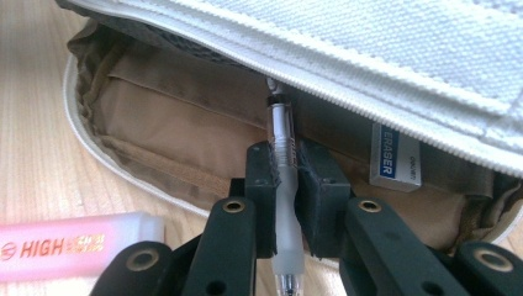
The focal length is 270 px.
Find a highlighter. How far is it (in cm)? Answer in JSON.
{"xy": [65, 248], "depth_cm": 11.3}
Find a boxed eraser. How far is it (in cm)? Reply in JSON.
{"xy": [395, 152], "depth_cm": 11.6}
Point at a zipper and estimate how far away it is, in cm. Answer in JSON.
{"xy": [151, 14], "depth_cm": 9.0}
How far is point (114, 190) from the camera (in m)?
0.14
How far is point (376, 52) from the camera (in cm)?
6.2
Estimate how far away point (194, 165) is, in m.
0.13
